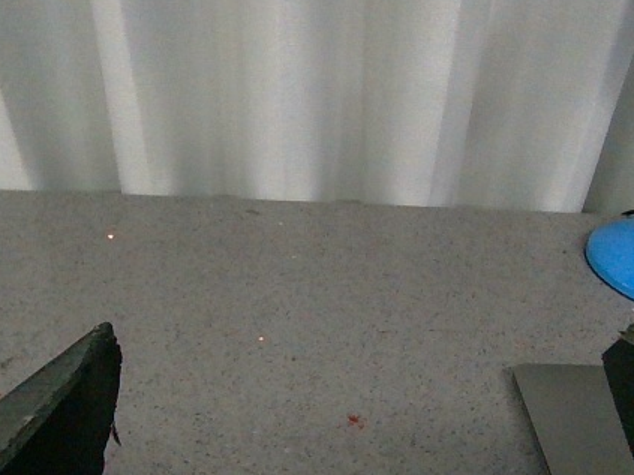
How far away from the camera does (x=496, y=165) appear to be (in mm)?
647

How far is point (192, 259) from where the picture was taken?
54.8cm

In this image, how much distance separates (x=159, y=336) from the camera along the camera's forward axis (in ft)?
1.505

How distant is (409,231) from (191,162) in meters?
0.243

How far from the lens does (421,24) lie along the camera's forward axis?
537 millimetres

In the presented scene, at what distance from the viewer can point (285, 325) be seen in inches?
18.85

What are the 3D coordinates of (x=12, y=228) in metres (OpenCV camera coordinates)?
(-0.297, -0.009, 0.576)

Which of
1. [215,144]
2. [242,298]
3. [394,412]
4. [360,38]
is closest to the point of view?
[394,412]

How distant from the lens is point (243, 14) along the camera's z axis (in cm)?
54.2

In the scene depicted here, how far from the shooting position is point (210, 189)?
0.662 metres

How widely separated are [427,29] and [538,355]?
0.298 meters

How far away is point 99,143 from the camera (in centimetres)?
63.8

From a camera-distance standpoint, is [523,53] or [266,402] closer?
[266,402]

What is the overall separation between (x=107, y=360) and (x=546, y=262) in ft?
1.787

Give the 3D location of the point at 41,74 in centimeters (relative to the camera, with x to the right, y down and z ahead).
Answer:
(-27.8, -16.5, 59.1)

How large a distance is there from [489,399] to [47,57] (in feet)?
1.684

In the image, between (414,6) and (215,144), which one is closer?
(414,6)
